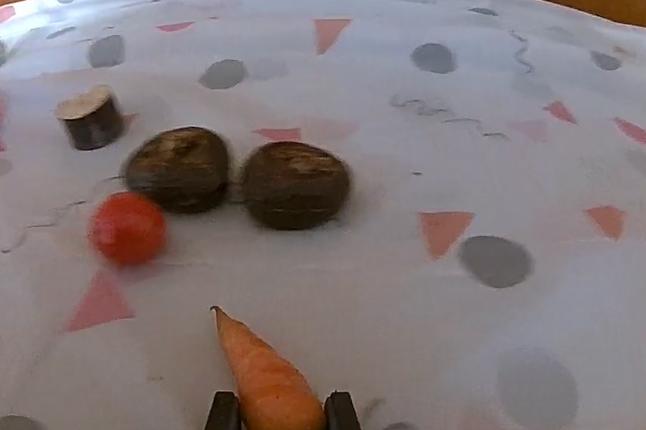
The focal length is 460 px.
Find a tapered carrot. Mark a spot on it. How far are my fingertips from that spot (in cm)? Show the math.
Where the fingertips would meet: at (284, 406), depth ~ 12.9 cm
Tapered carrot: at (280, 410), depth ~ 10.7 cm
Forward = object depth - fingertip depth = 10.7 - 12.9 = -2.2 cm
Right of the fingertips ~ -0.1 cm
Down from the fingertips ~ -0.6 cm
Straight-line distance = sqrt(forward**2 + right**2 + down**2) = sqrt((-2.2)**2 + (-0.1)**2 + (-0.6)**2) = 2.3 cm
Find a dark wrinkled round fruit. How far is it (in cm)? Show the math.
Location: (292, 183)
Opposite edges: (241, 185), (350, 185)
Span in pixels = 350 - 241 = 109 px
Real span ~ 4.2 cm
Depth = focal length * real span / span in pixels = 460 * 4.2 / 109 = 17.7 cm
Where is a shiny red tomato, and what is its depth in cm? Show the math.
Location: (126, 228)
Opposite edges: (105, 258), (151, 202)
Span in pixels = sqrt((151 - 105)**2 + (258 - 202)**2) = 72 px
Real span ~ 2.6 cm
Depth = focal length * real span / span in pixels = 460 * 2.6 / 72 = 16.6 cm
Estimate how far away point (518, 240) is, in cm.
17.1
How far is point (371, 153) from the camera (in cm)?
21.3
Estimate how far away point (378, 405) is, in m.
0.13
